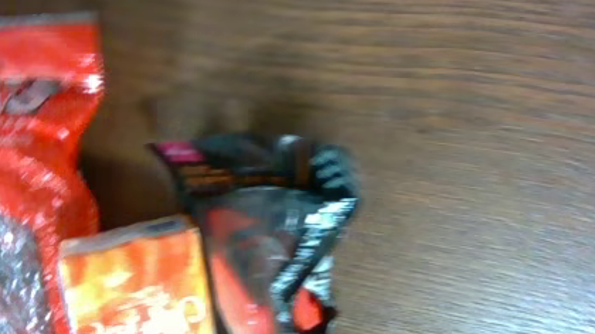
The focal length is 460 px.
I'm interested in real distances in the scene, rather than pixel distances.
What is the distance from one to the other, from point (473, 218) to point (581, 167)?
0.126ft

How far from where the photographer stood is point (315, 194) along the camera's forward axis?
162 mm

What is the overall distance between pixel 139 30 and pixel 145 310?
4.38 inches

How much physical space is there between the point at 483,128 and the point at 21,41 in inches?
6.65

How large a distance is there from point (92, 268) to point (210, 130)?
0.070 m

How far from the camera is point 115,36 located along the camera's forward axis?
185 mm

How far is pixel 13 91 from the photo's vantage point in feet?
0.525

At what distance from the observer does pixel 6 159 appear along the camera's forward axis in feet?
0.525

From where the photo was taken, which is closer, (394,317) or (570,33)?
(570,33)

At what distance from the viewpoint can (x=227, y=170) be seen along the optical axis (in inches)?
6.76

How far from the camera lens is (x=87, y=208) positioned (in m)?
0.177

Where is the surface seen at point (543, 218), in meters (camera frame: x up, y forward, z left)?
(-0.019, 0.175, -0.087)

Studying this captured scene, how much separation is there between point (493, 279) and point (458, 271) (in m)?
0.013

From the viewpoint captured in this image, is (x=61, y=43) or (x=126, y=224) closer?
(x=61, y=43)

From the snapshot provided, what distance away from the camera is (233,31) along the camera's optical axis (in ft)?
0.585

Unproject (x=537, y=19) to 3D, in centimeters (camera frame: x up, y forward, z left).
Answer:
(4.9, 16.4, -7.8)

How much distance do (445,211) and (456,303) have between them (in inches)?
1.48

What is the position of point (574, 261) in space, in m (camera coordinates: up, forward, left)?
(-0.034, 0.176, -0.099)

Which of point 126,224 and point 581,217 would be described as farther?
point 126,224

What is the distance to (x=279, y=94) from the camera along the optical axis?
0.590ft

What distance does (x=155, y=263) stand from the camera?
0.163 m
